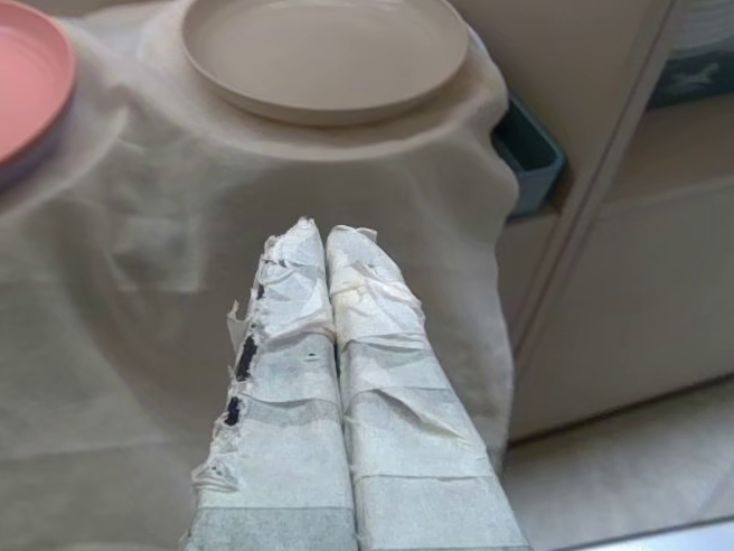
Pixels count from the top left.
Measured from the camera, is the dark grey tray near (529, 153) farther than the spot at (180, 189)?
Yep
How far does the camera sit from the spot at (514, 196)? Measure in metres. Round it.
0.51 m
Tell me the distance between the spot at (53, 455) and the dark grey tray near (529, 153). Measure in metres. Round it.
0.39 m
Let me check the distance from the spot at (180, 189) to the spot at (498, 19). Measure in metres. Round it.
0.29 m
